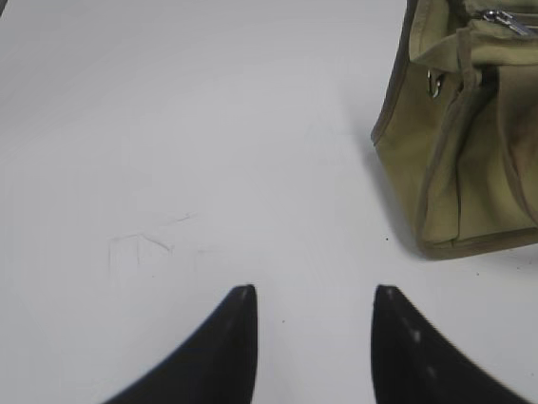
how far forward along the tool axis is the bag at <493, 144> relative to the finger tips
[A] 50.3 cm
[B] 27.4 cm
B
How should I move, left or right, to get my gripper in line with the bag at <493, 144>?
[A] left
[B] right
B
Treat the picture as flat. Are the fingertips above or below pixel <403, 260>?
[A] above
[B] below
B
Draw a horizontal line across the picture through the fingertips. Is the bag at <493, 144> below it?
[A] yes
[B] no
B
